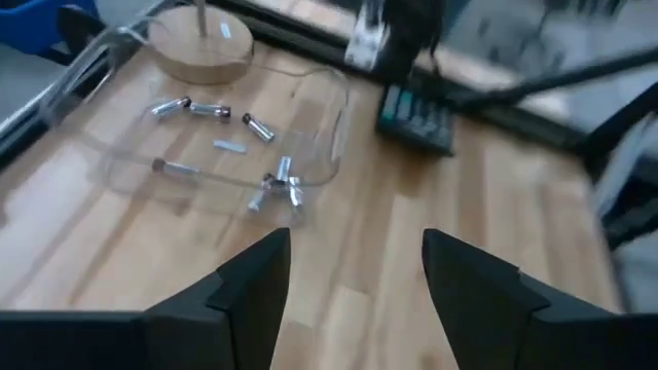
The off-center distance of the dark calculator from the gripper centerline is 0.117 m right.
The remaining forward travel before the fingers are even with the dark calculator is 0.414 m.
